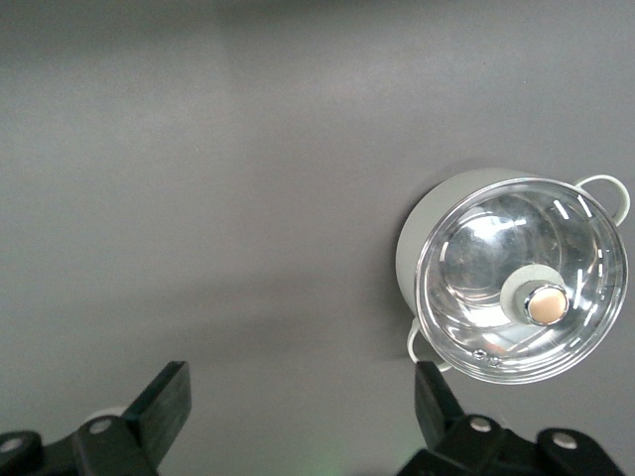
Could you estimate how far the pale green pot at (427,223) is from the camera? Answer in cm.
45.9
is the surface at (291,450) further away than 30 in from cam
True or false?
False.
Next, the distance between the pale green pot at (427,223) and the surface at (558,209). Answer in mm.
167
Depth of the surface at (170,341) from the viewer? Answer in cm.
60.0
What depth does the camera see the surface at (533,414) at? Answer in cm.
62.5
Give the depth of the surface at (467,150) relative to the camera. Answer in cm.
53.2
